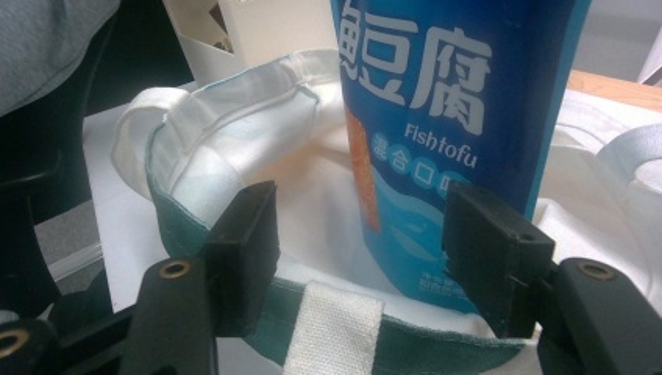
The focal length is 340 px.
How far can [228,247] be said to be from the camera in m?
0.072

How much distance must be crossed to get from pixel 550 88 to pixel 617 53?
174.1 centimetres

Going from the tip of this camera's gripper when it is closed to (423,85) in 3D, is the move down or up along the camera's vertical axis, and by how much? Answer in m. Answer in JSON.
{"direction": "up", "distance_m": 0.051}

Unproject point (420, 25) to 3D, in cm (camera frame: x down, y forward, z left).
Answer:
(-6.4, 13.3, -3.6)

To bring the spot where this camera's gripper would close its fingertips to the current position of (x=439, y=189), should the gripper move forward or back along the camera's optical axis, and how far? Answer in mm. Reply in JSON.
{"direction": "forward", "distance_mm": 36}

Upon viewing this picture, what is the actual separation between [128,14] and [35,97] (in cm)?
21.5

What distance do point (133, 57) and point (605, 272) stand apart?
625 millimetres

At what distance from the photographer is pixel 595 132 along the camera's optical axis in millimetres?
196

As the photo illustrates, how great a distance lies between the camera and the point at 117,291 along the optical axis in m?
0.263

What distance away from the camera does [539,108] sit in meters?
0.103

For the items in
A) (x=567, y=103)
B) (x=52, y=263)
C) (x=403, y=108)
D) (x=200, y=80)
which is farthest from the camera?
(x=52, y=263)

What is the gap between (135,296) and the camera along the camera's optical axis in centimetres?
25.8

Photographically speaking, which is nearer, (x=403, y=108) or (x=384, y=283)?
(x=403, y=108)

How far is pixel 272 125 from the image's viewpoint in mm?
247

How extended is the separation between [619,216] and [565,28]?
0.144m

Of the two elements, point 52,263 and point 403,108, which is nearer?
point 403,108

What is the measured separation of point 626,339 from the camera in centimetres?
4.9

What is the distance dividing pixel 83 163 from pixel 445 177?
0.479 m

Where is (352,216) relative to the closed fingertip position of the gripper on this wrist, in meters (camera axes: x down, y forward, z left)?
(0.015, 0.167, -0.010)

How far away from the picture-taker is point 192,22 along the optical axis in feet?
1.607

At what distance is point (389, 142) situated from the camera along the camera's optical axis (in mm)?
168

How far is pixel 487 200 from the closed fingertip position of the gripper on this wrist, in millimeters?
41

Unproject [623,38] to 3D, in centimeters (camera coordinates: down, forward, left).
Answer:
(-58.5, 131.5, -115.0)

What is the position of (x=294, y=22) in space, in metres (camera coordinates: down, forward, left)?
(-0.185, 0.378, 0.039)

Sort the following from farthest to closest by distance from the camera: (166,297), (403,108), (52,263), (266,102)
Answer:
(52,263)
(266,102)
(403,108)
(166,297)

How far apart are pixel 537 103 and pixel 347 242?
0.184 m

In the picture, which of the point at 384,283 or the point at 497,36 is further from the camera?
the point at 384,283
